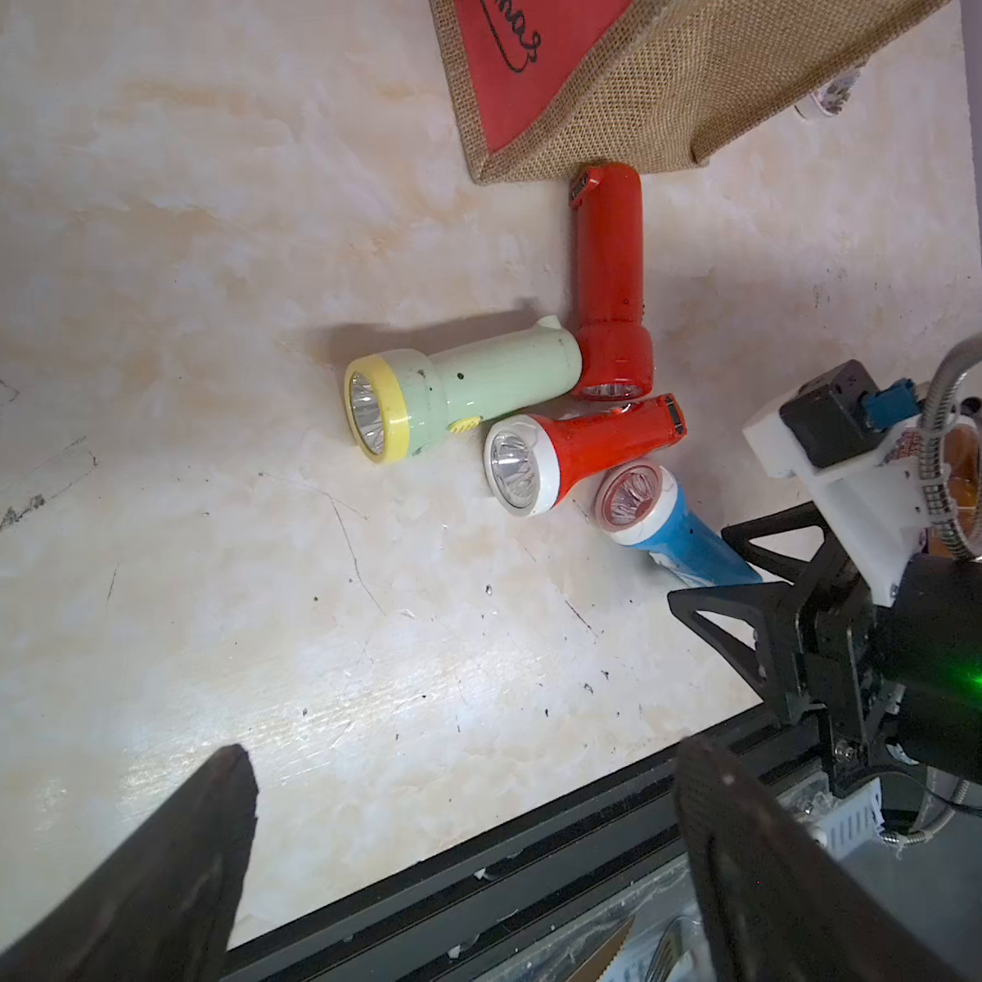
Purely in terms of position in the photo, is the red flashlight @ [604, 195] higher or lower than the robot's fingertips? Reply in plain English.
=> The red flashlight @ [604, 195] is higher in the photo.
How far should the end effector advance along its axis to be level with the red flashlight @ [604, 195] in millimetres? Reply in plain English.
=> 272 millimetres along the approach axis.
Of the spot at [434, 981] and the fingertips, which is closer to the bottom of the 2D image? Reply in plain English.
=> The spot at [434, 981] is nearer the bottom of the 2D image than the fingertips.
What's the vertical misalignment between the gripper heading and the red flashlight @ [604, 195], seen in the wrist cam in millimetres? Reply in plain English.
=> 78 millimetres up in the tool frame.
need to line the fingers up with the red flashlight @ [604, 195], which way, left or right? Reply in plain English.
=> Right, I think.
